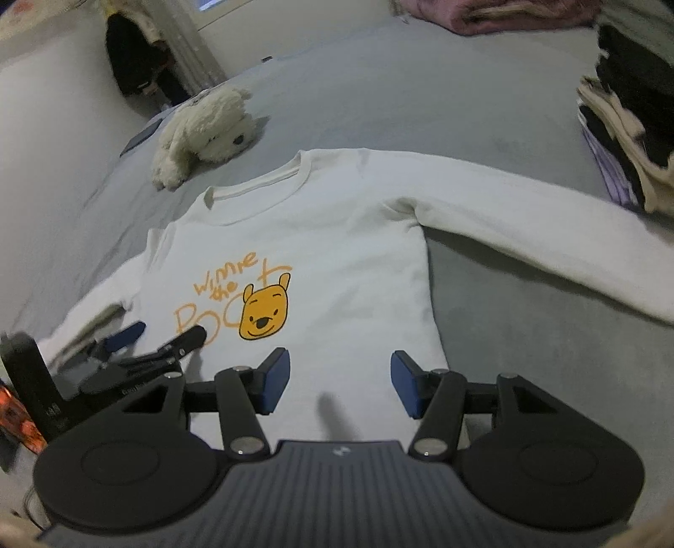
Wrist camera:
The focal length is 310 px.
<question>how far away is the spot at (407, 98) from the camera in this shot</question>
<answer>Its depth is about 0.385 m.</answer>
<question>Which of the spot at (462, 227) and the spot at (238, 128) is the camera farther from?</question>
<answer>The spot at (238, 128) sits farther back.</answer>
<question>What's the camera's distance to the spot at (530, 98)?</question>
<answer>Close to 0.296 m.</answer>
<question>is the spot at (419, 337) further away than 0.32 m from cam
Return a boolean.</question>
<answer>false</answer>
